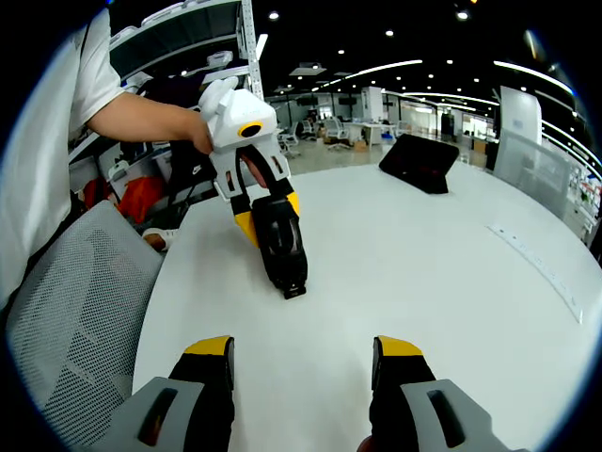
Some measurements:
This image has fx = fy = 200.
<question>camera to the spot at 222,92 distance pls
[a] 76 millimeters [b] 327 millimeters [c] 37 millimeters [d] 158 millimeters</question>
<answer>d</answer>
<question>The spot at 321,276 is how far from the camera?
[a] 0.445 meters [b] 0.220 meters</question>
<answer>b</answer>
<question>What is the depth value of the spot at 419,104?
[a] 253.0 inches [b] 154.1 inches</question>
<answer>b</answer>
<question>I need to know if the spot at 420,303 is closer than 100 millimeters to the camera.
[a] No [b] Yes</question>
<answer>a</answer>
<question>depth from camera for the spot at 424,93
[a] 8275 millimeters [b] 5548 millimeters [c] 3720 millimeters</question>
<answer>c</answer>
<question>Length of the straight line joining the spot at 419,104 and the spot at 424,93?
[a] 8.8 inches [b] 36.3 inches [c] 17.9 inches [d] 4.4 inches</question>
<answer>c</answer>
